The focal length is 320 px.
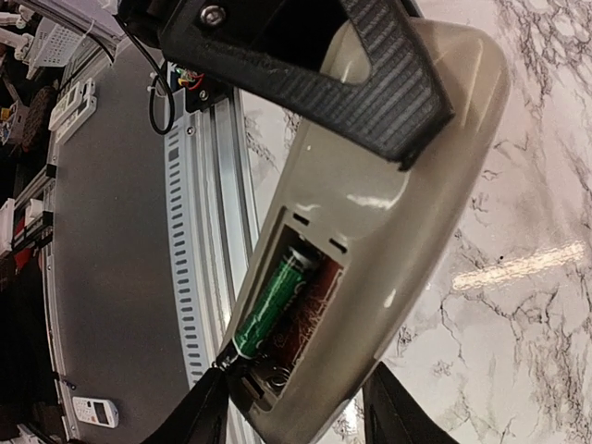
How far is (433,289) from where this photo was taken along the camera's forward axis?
0.232 metres

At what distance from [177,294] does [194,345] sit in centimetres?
6.3

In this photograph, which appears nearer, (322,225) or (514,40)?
(322,225)

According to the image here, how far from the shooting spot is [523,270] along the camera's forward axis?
0.201 meters

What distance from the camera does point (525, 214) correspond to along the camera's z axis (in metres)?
0.205

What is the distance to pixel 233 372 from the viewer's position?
8.9 cm

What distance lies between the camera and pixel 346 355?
69 millimetres

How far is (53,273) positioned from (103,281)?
0.217 meters

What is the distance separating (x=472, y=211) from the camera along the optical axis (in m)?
0.226

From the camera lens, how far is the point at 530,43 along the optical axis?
20.9 centimetres

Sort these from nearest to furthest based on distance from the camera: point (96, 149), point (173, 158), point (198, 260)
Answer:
point (198, 260) < point (173, 158) < point (96, 149)

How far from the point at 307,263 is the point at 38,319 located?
86.7 cm

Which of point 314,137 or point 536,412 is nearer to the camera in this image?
point 314,137

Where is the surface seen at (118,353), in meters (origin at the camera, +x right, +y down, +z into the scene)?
(-0.247, 0.194, 0.390)

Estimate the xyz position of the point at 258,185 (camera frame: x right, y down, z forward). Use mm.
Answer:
(-31, -34, 318)

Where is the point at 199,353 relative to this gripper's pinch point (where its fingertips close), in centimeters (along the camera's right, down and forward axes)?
(-10.2, 9.8, 23.0)

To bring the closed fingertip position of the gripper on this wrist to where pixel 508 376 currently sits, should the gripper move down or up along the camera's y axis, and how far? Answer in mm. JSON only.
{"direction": "down", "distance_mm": 73}

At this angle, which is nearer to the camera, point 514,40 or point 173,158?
point 514,40

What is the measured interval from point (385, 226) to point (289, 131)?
26.6 centimetres

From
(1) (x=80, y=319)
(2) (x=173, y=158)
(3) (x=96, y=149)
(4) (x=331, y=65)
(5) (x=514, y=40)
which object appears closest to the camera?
(4) (x=331, y=65)

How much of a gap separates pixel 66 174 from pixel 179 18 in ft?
2.067

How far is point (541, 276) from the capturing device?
0.192m

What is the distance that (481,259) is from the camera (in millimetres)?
218

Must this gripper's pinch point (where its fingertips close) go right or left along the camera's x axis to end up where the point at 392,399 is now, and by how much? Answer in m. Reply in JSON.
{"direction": "right", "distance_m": 0.024}

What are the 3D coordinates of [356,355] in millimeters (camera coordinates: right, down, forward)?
(16, 31, 68)

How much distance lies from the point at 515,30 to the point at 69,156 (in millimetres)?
750

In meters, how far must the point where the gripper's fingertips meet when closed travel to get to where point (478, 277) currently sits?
0.191
